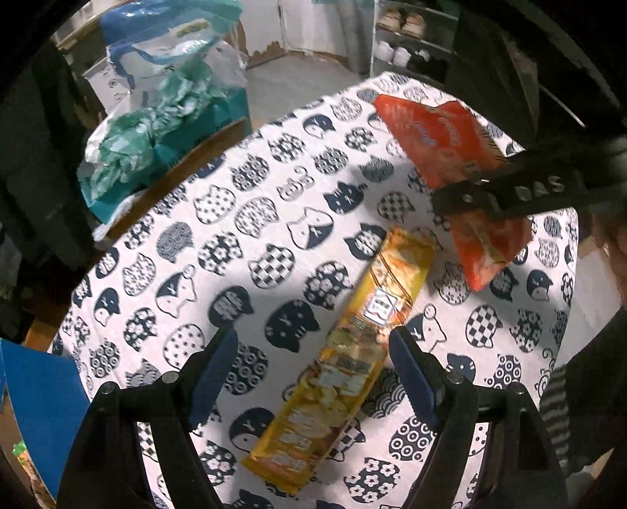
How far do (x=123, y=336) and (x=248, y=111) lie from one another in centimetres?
44.1

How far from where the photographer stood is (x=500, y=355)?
5.64 inches

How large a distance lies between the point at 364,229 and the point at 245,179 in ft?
0.416

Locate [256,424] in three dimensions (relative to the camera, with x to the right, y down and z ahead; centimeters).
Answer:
(-4.0, 11.7, 14.4)

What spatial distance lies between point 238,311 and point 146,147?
257 millimetres

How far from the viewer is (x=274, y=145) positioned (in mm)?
235

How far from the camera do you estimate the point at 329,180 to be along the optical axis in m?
0.233

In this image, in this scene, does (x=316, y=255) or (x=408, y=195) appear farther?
(x=408, y=195)

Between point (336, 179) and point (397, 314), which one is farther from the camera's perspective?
point (336, 179)

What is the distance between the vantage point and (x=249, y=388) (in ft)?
0.516

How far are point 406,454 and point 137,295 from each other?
263 millimetres

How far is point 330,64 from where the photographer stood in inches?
44.43

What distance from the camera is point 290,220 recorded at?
0.215m

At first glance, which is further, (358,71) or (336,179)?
(358,71)

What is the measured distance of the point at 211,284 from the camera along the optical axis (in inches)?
7.52

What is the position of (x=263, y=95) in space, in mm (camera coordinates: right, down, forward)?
(-245, -864, 989)

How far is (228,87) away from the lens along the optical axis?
0.315 m

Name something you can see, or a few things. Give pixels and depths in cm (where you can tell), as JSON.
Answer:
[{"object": "grey floor", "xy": [297, 78], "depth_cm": 104.8}, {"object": "flat blue panel", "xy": [38, 411]}, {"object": "tablecloth", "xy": [243, 220], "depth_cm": 21.4}, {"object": "white rack", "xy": [411, 40]}, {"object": "brown cardboard box", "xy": [195, 157], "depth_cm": 35.8}]
